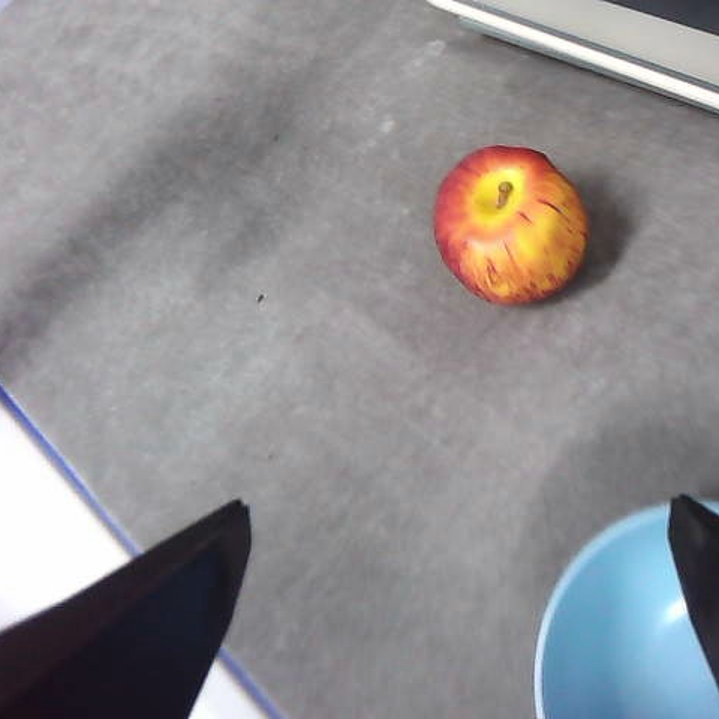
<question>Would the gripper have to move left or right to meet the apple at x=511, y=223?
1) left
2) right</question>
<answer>2)</answer>
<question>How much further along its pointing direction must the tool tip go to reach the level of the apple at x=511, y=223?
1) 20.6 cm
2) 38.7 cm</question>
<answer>1)</answer>
